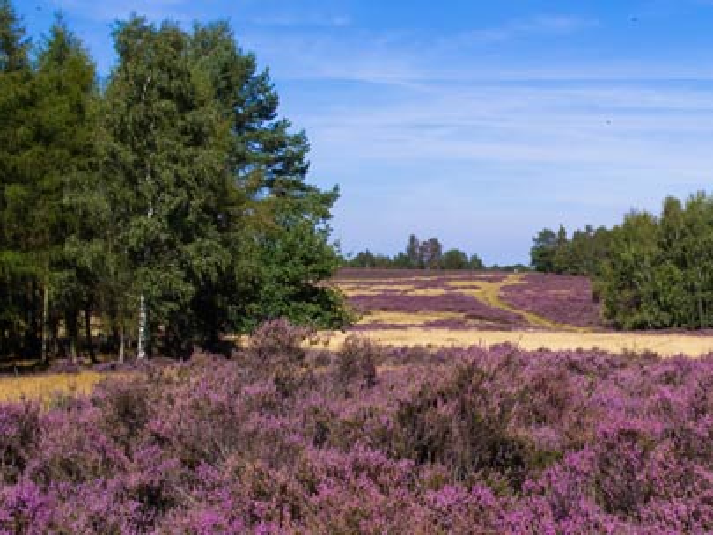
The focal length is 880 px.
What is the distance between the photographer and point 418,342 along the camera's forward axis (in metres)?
36.7

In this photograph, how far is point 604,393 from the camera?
9.58m

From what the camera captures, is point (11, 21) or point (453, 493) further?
point (11, 21)

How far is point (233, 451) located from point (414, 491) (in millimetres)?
1894

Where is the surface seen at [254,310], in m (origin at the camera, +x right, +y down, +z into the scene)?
(-4.48, 1.97, 41.76)

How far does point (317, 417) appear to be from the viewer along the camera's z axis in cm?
720

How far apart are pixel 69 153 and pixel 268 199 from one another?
14874 millimetres

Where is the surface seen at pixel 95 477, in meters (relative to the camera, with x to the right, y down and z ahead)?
(-1.69, 1.40, 6.27)

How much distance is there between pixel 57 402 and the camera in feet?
34.8

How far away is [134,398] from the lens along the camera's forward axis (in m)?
8.52

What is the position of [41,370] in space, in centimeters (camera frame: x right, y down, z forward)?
(-1040, 349, 3226)

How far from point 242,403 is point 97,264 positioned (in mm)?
23869

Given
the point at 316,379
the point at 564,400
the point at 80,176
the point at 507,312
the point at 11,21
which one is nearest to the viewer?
the point at 564,400

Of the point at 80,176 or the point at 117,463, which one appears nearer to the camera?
the point at 117,463

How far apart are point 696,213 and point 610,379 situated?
2103 inches

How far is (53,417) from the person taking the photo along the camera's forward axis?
27.1 feet

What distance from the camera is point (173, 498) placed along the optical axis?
18.5ft

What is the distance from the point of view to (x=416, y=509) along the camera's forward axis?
4.27 metres

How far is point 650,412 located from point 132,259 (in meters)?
25.2

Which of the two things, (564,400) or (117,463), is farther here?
(564,400)

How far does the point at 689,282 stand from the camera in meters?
60.0

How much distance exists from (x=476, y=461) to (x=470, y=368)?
4.82 ft

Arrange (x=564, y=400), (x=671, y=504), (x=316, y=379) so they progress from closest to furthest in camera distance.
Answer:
(x=671, y=504) → (x=564, y=400) → (x=316, y=379)
